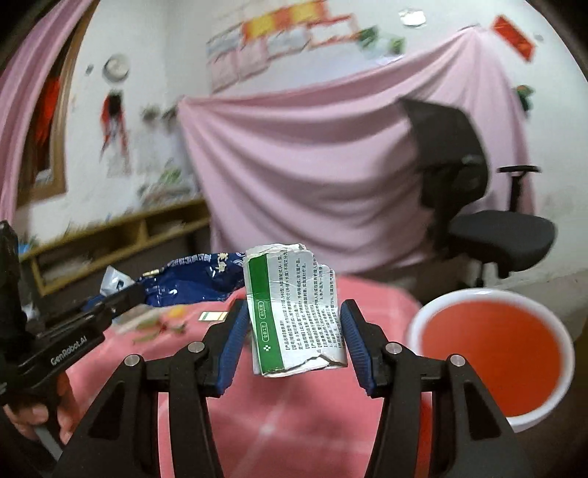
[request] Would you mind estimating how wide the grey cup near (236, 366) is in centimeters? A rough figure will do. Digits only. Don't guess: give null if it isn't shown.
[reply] null
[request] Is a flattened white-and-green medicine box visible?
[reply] yes
